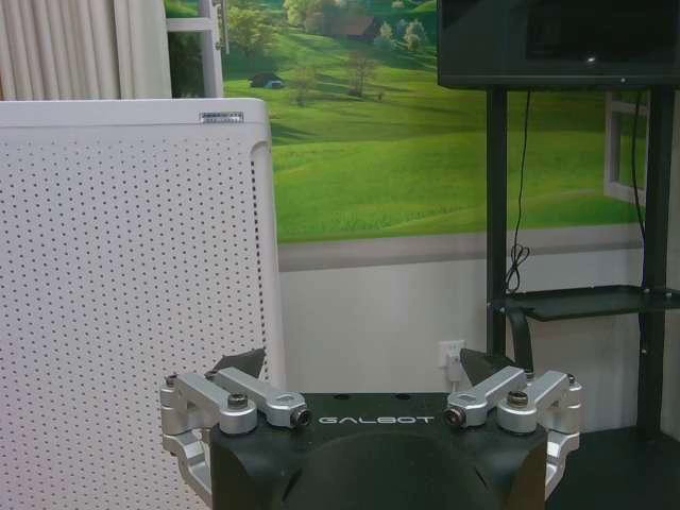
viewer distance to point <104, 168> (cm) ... 66.8
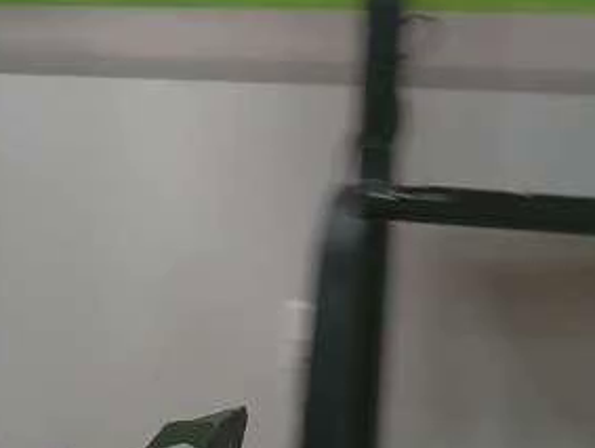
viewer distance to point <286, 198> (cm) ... 98.8
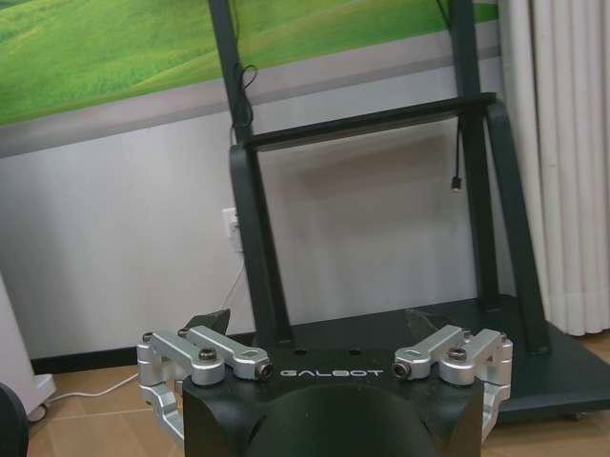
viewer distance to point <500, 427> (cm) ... 66.2
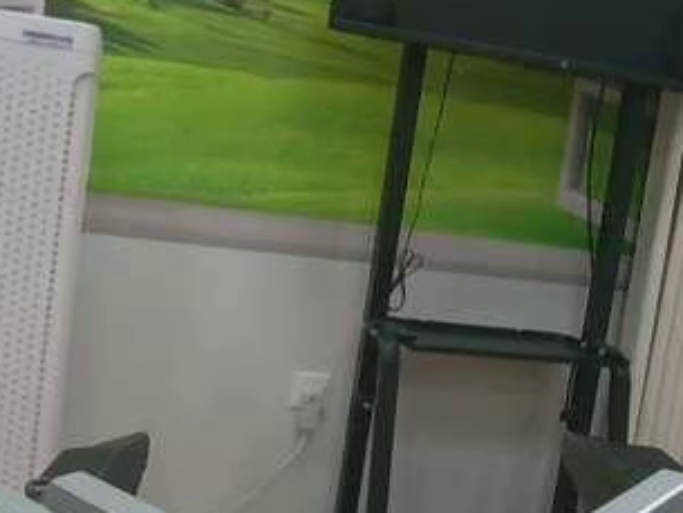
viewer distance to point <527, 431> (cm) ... 211.8
